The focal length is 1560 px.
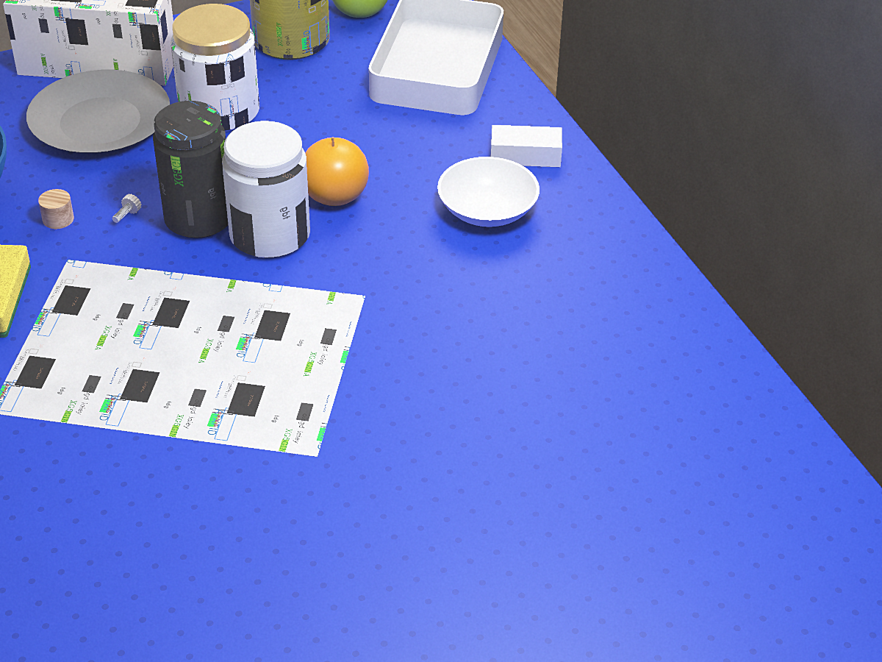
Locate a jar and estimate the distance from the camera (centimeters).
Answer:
(217, 62), 162.2 centimeters

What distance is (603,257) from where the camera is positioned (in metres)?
1.548

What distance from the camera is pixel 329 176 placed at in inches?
61.23

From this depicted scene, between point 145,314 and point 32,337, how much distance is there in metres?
0.106

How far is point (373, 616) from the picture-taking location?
1.230 meters

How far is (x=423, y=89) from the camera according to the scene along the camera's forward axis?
67.19 inches

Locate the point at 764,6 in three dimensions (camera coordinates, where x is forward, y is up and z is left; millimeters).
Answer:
(1651, 342, -341)

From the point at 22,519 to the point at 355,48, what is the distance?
2.453 ft

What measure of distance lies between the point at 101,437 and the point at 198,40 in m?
0.467

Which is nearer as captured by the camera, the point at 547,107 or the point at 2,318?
the point at 2,318

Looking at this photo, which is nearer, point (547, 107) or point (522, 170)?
point (522, 170)

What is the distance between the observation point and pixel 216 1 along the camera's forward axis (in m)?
2.168

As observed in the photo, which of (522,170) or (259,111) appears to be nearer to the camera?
(522,170)

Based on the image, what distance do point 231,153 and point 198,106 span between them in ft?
0.237

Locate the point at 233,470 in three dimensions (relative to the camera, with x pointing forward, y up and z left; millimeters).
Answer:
(1338, -119, 178)

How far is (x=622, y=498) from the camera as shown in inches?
52.04

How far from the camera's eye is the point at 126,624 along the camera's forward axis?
1221mm

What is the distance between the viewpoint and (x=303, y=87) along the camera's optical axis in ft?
5.748
